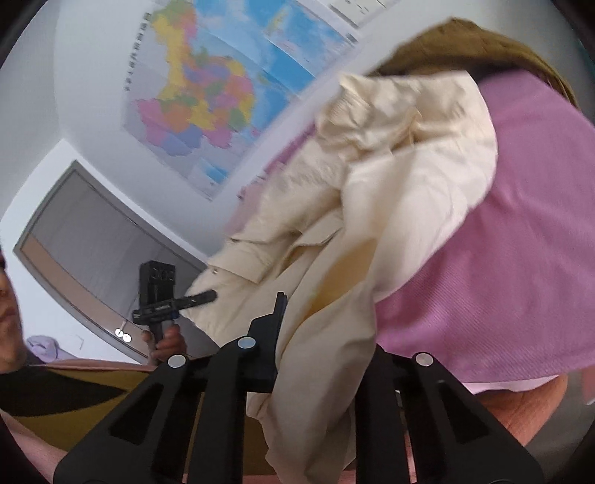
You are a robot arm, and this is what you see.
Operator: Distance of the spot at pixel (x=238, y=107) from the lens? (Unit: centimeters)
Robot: roughly 61.2 centimeters
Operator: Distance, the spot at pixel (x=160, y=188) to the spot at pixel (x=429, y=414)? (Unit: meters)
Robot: roughly 1.305 meters
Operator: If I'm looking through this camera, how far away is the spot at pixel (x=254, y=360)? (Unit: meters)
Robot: roughly 0.074 meters
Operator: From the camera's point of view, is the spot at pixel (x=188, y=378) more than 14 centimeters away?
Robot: nope
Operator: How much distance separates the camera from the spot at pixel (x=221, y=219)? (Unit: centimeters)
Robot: roughly 113.5 centimeters
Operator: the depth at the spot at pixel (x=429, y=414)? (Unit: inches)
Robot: roughly 1.7 inches
